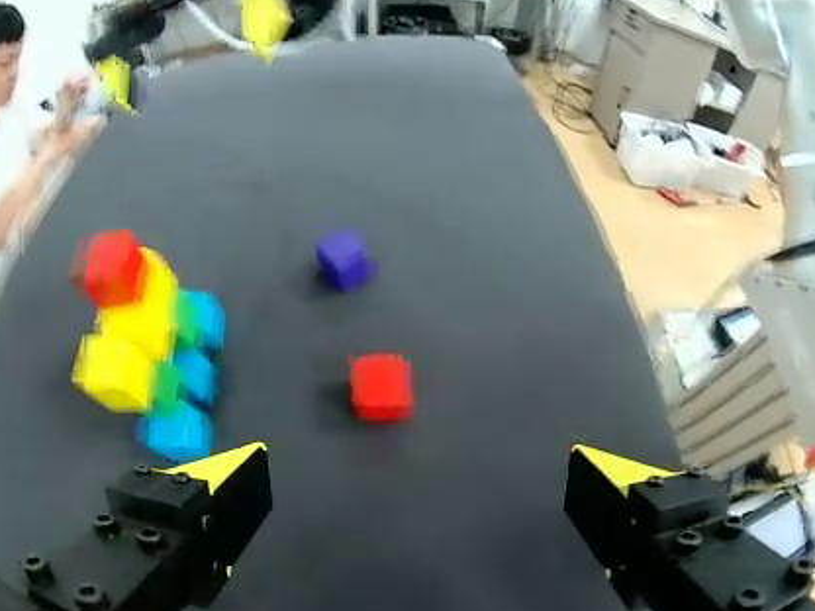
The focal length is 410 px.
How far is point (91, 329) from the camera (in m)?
0.286
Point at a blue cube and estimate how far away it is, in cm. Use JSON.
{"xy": [177, 433], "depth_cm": 21.6}
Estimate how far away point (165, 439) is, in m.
0.213
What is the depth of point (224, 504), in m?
0.075
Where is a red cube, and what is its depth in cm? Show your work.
Location: (383, 390)
Edges: (351, 388), (412, 388)
Span in the image = 412 − 351 = 61 px
Physical span ≈ 3.7 cm
Depth = focal length × physical span / span in the image = 410 × 3.7 / 61 = 24.9 cm
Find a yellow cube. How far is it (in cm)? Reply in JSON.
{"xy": [112, 371], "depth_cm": 17.6}
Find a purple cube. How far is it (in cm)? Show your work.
Location: (347, 267)
Edges: (331, 235), (357, 287)
Span in the image = √((357 − 331)² + (287 − 235)²) = 58 px
Physical span ≈ 4.5 cm
Depth = focal length × physical span / span in the image = 410 × 4.5 / 58 = 31.8 cm
